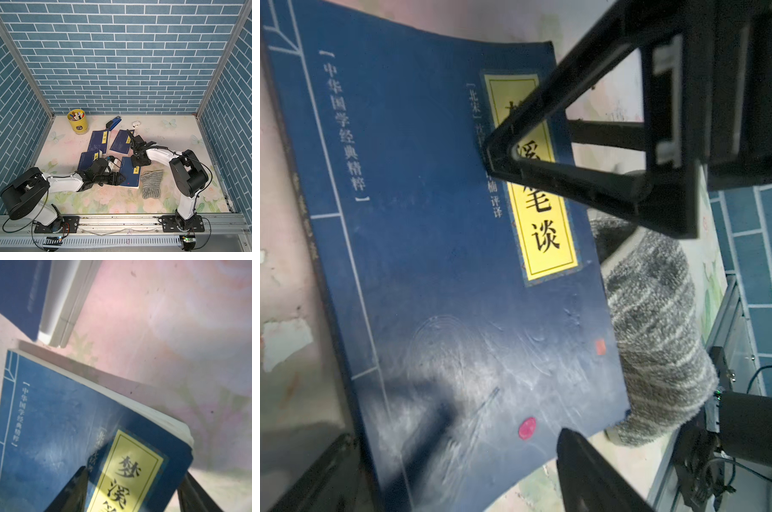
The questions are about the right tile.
how far apart the book at (457, 288) and the cloth at (652, 319)
Tell me briefly. About 4.9 inches.
Tell me how far into the scene the surface at (737, 328) sits, measured from the camera. Tell me briefly. Estimated at 22.3 inches.
Which is the closer of the two, the book at (457, 288) or the surface at (531, 83)? Answer in a sentence. The book at (457, 288) is nearer the lens.
